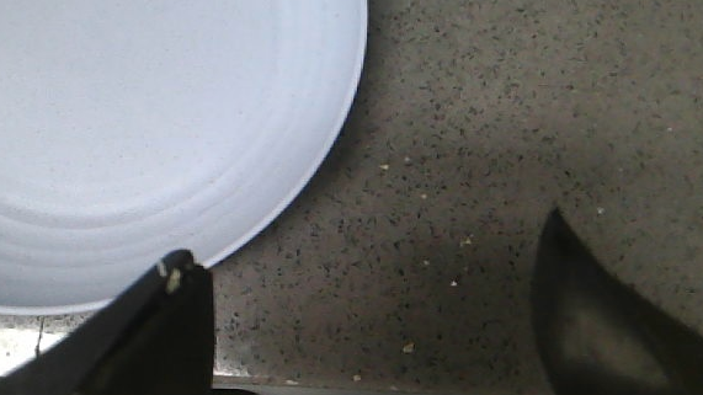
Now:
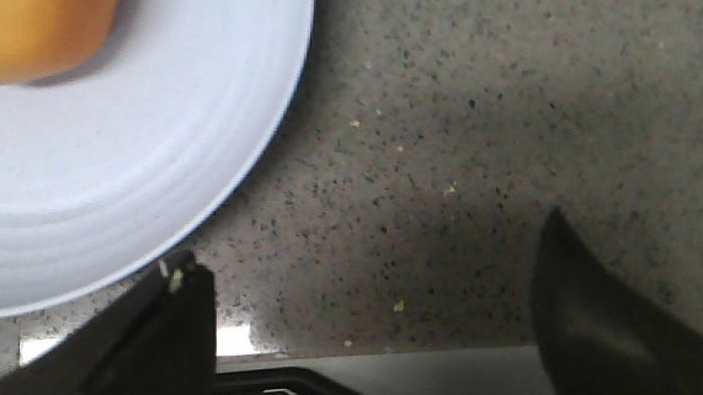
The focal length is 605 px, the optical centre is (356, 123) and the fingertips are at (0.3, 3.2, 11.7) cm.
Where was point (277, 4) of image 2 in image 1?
[326, 44]
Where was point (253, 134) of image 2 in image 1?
[294, 167]
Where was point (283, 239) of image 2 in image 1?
[306, 269]
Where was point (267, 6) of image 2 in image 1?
[316, 45]
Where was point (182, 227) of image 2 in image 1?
[221, 248]
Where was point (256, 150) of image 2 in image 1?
[300, 184]
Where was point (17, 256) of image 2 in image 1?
[50, 256]
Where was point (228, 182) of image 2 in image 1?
[270, 211]
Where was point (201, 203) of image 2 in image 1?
[239, 228]
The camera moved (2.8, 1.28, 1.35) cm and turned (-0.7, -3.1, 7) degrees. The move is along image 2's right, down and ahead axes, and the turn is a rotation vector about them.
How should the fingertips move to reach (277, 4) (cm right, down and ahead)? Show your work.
Match in image 1: (326, 44)
Lens distortion: small
Without the rotation = (326, 44) rotated by (0.7, 3.1, -7) degrees = (349, 39)
Disparity in x = 349 - 277 = 72 px
Pixels from centre = 349 - 356 = -7 px
Depth = (focal length * move right - pixels from centre * move ahead) / disparity = (605 * 2.8 - (-7) * 1.35) / 72 = (1694 - (-9.45)) / 72 = 1703.45 / 72 = 23.7 cm
Right of the camera = (x - centre x) * depth / focal length = (277 - 356) * 23.7 / 605 = -3.1 cm
Down from the camera = (y - centre y) * depth / focal length = (4 - 123) * 23.7 / 605 = -4.7 cm
From the fingertips = (right, down, depth) - fingertips = (-3.1, -4.7, 23.7) - (0.3, 3.2, 11.7) = (-3.4, -7.9, 12.0) cm
Between the fingers? no
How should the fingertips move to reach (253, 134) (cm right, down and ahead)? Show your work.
Match in image 1: (294, 167)
Lens distortion: small
Without the rotation = (294, 167) rotated by (0.7, 3.1, -7) degrees = (332, 165)
Disparity in x = 332 - 253 = 79 px
Pixels from centre = 332 - 356 = -24 px
Depth = (focal length * move right - pixels from centre * move ahead) / disparity = (605 * 2.8 - (-24) * 1.35) / 79 = (1694 - (-32.4)) / 79 = 1726.4 / 79 = 21.9 cm
Right of the camera = (x - centre x) * depth / focal length = (253 - 356) * 21.9 / 605 = -3.7 cm
Down from the camera = (y - centre y) * depth / focal length = (134 - 123) * 21.9 / 605 = 0.4 cm
From the fingertips = (right, down, depth) - fingertips = (-3.7, 0.4, 21.9) - (0.3, 3.2, 11.7) = (-4.0, -2.8, 10.2) cm
Between the fingers? no
